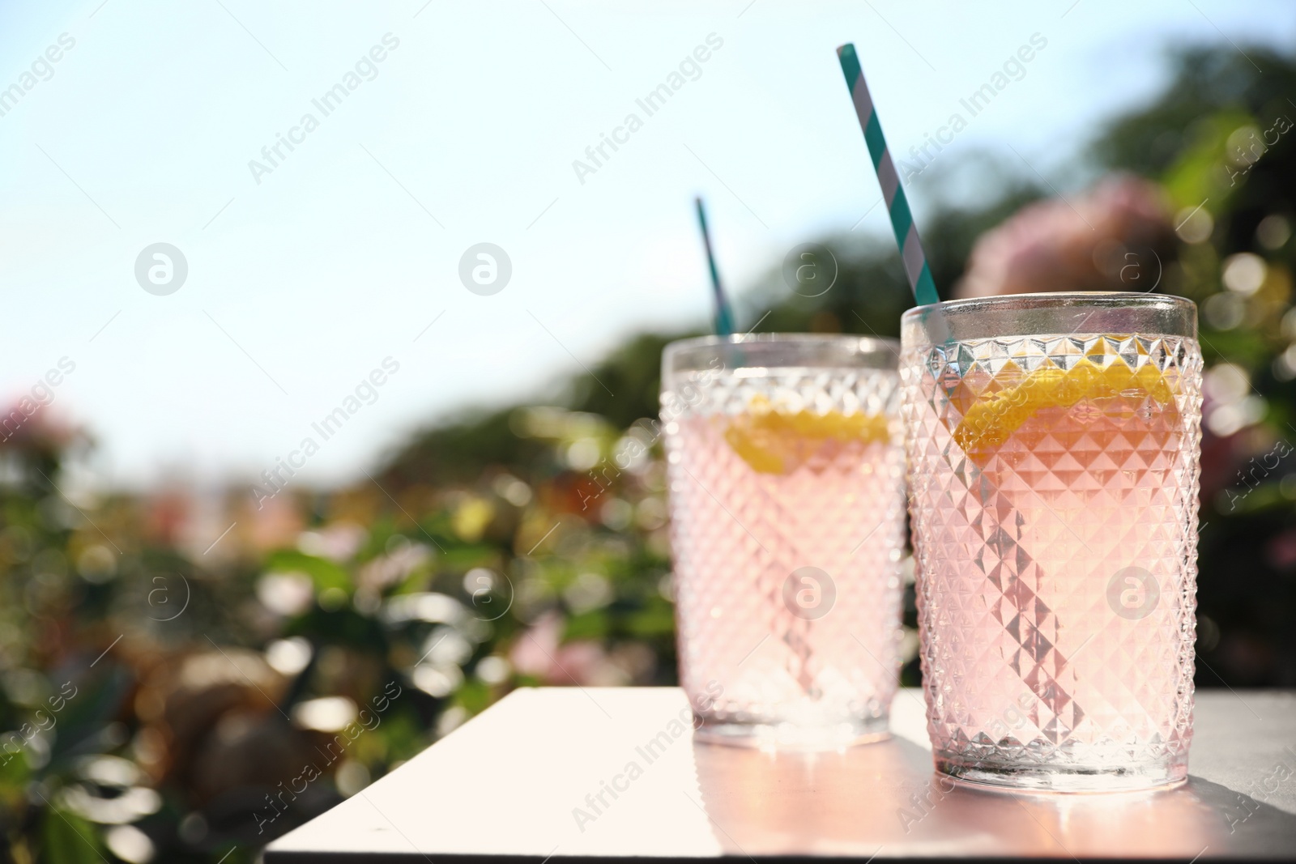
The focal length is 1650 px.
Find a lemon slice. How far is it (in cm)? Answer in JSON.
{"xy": [1053, 394], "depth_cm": 42.8}
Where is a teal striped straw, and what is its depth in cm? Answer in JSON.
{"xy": [889, 180], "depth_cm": 47.7}
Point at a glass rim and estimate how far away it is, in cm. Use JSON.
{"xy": [1054, 302], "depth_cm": 42.5}
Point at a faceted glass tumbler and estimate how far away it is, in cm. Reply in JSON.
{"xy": [1056, 534], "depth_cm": 42.3}
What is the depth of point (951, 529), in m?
0.439
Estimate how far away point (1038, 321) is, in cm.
42.7
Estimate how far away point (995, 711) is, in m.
0.428
